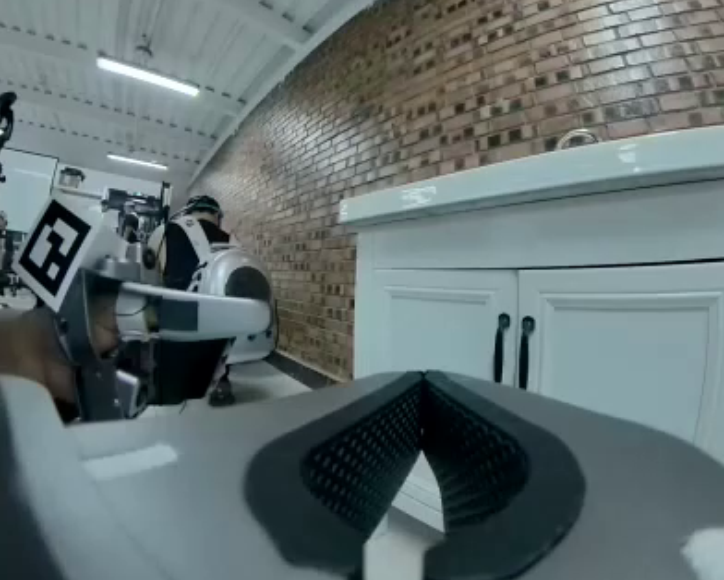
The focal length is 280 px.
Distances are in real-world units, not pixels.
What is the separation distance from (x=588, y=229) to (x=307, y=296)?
4.832 feet

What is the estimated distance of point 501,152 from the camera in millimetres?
737

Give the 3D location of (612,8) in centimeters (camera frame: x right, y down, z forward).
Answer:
(74.5, -86.5, 36.4)

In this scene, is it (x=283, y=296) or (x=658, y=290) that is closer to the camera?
(x=658, y=290)

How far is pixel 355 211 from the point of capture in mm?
519

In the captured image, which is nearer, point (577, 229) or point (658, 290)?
point (658, 290)

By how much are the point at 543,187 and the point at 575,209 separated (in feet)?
0.170

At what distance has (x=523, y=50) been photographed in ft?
2.039

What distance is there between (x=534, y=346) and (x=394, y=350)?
25.7cm

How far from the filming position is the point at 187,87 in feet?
7.928

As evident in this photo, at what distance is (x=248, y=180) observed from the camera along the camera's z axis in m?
2.470

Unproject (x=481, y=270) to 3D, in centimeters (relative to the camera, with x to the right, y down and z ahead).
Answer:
(16.8, -2.4, 37.2)

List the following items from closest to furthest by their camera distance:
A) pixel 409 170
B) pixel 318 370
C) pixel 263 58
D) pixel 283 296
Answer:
1. pixel 409 170
2. pixel 318 370
3. pixel 283 296
4. pixel 263 58

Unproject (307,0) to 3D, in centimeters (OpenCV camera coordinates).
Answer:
(-57.5, -223.0, 154.1)

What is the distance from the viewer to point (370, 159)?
1.203 metres

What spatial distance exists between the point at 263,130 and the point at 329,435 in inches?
111.33

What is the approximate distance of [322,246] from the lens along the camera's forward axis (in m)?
1.491

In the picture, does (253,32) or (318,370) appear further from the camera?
(253,32)

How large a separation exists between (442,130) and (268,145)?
1.776 metres

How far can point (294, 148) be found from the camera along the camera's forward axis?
178.9cm

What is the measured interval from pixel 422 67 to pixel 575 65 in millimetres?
668

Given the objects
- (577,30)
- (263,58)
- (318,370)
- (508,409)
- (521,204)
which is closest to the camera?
(508,409)

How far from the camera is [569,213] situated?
26.9 cm
